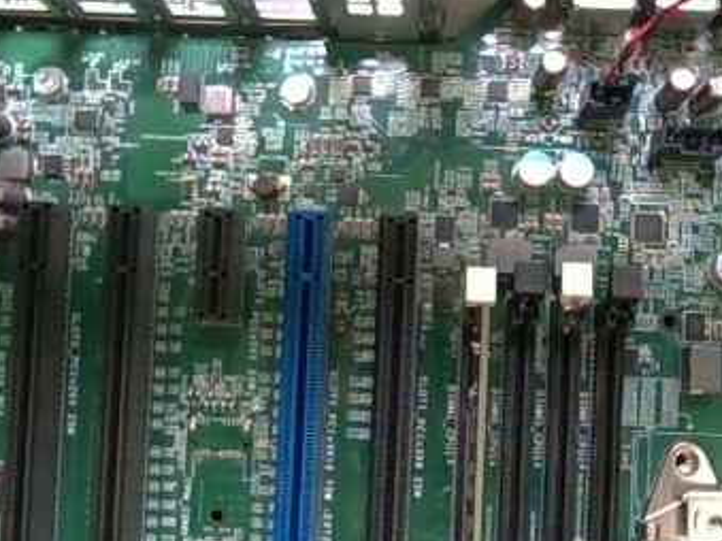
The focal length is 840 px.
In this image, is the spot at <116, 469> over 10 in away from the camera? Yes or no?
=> No
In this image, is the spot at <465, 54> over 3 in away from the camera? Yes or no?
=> Yes
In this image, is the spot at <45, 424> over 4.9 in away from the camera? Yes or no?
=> Yes
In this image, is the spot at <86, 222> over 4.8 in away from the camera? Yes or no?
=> Yes
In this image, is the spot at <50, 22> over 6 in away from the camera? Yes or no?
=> Yes
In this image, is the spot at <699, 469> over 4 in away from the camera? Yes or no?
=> Yes
